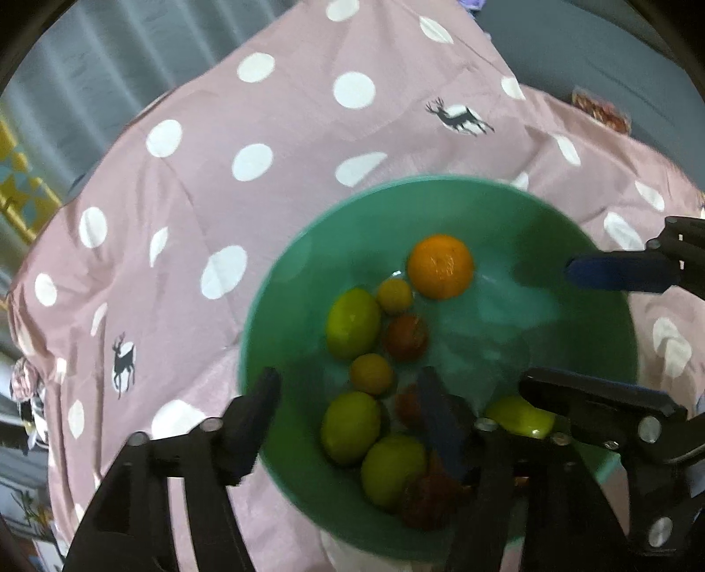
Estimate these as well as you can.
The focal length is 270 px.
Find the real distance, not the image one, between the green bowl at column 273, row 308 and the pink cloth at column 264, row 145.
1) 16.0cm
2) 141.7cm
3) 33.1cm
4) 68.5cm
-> 3
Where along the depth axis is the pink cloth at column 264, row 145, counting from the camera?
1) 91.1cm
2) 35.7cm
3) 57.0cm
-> 2
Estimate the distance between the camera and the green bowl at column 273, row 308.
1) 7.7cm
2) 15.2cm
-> 2
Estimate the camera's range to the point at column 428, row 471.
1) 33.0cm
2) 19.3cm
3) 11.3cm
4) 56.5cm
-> 3
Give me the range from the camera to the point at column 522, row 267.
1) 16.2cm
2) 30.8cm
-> 1
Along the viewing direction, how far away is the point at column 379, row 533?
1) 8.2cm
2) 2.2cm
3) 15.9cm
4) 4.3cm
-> 1
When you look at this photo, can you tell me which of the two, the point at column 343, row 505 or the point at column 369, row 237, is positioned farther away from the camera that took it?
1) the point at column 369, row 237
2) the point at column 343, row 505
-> 1
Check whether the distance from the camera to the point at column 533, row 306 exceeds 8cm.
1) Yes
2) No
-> 1
